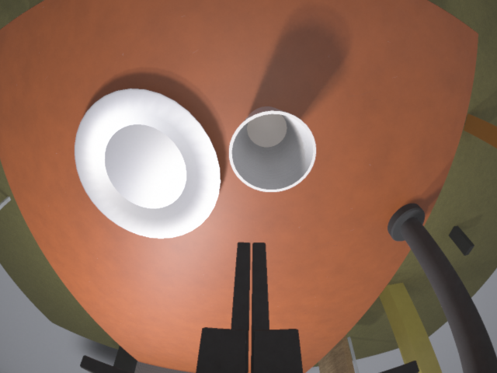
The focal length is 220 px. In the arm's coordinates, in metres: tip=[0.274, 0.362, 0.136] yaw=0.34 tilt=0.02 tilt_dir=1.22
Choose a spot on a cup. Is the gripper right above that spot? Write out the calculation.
Cup: pixel (272, 150)
Going straight down, the gripper lands at: (251, 135)
Error right in the picture ≈ 0.030 m
Error up in the picture ≈ -0.018 m
Picture right, in the arm's axes = (cos(yaw), sin(yaw)) = (cos(0.34), sin(0.34)) = (0.943, 0.333)
Picture up, in the arm's axes = (-sin(yaw), cos(yaw)) = (-0.333, 0.943)
Move = error right * picture right + error up * picture up = 0.030 * (0.943, 0.333) + (-0.018) * (-0.333, 0.943) = (0.034, -0.007) m
Target = tip + move = (0.274, 0.362) + (0.034, -0.007) = (0.308, 0.355) m
Distance to move = sqrt(0.034^2 + (-0.007)^2) = 0.035 m
Lined up (within 0.02 m)? 0.035 >= 0.02, so no
